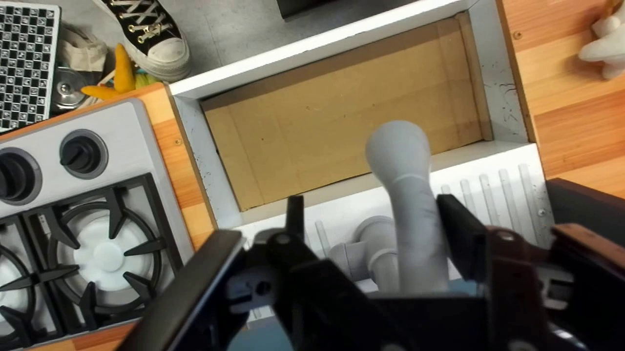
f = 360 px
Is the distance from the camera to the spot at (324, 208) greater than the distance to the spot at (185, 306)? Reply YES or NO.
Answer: YES
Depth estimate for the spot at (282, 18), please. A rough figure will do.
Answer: 34 inches
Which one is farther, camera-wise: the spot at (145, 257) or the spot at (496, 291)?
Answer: The spot at (145, 257)
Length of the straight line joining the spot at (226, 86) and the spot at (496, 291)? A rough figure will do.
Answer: 15 inches
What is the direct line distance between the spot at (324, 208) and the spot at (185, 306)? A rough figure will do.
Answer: 11 inches
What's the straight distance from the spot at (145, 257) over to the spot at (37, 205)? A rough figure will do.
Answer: 5 inches
